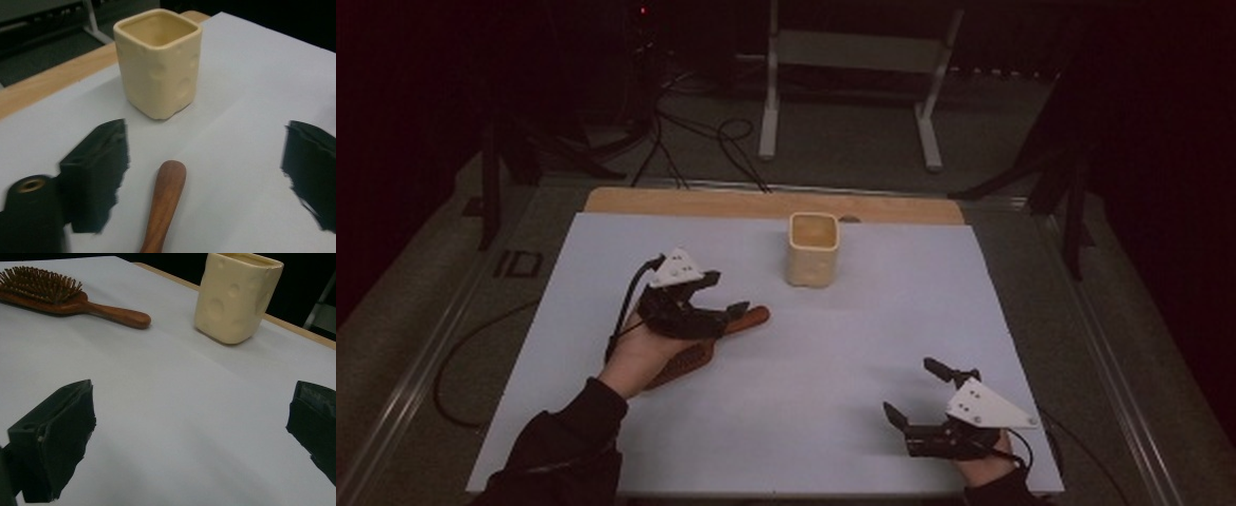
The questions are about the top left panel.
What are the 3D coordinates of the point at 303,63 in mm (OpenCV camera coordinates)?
(255, -117, 408)

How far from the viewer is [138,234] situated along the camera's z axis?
0.218 metres

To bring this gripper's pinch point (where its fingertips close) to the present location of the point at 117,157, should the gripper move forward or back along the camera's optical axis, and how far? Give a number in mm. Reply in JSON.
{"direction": "back", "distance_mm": 26}

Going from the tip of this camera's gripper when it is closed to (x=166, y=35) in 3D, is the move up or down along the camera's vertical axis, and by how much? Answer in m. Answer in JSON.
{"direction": "up", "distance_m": 0.129}

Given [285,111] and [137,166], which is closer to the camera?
[137,166]

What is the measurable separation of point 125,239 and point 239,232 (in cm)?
10.9

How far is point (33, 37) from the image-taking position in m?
1.746

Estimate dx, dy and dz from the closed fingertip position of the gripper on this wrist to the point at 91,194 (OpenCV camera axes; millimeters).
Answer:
(-41, 13, -43)

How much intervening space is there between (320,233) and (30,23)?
2.270 m

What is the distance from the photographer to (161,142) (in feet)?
0.956

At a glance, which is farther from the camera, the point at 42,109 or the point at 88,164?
the point at 42,109

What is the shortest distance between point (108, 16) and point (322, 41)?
1.914 meters

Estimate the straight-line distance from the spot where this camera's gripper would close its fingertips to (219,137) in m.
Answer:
0.189

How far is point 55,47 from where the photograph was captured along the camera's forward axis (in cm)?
166.3

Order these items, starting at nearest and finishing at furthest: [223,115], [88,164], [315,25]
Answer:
1. [88,164]
2. [223,115]
3. [315,25]

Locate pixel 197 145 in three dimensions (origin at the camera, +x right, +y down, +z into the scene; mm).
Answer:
(38, 25, 287)

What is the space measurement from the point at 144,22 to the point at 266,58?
25.2 centimetres

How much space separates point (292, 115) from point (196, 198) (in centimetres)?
19.4

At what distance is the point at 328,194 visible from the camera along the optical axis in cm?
6.9

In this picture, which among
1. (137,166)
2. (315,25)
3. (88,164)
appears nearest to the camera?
(88,164)

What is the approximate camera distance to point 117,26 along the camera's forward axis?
0.261 m

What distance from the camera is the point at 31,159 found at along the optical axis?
27.8 centimetres

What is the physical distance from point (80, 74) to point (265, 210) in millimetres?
368

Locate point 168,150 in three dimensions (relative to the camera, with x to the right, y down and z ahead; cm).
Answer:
(0.1, 2.9, 28.3)

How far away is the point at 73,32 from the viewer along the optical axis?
1.807 meters

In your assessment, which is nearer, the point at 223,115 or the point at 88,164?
the point at 88,164

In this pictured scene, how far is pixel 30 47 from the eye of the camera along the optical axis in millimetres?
1657
